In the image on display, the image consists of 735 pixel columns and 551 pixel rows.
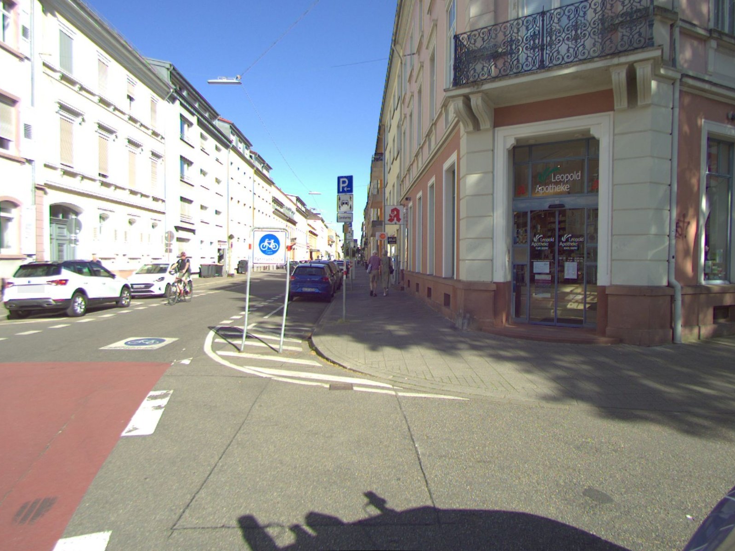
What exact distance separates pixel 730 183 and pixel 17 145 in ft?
71.7

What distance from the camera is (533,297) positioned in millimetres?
10506

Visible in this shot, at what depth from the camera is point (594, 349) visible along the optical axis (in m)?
6.94

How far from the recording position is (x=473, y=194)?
8723 millimetres

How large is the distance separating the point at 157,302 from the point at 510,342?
13084mm

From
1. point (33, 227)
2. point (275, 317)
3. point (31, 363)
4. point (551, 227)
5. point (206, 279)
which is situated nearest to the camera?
point (31, 363)

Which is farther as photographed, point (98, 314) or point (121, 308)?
point (121, 308)

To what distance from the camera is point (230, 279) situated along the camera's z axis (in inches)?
1344

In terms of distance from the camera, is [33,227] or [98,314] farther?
[33,227]

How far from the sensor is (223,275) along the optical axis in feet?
124

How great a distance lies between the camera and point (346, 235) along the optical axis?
22.3 metres

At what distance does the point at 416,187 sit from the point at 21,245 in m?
15.0

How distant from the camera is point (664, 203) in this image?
721cm

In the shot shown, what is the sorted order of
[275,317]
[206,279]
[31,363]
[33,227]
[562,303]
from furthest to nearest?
[206,279] > [33,227] > [275,317] > [562,303] > [31,363]

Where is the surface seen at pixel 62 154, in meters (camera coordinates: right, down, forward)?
(-13.02, -4.99, 19.60)

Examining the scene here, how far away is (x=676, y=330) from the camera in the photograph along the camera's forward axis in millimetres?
7366

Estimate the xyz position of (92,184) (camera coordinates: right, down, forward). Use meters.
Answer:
(-13.04, -4.16, 21.72)

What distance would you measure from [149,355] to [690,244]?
9.20 meters

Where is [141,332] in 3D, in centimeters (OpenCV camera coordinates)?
(-477, 115, 972)

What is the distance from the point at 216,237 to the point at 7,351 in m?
33.5

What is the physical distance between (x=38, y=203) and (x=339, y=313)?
1380 centimetres

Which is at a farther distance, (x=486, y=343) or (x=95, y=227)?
(x=95, y=227)

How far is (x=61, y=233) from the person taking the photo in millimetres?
19983
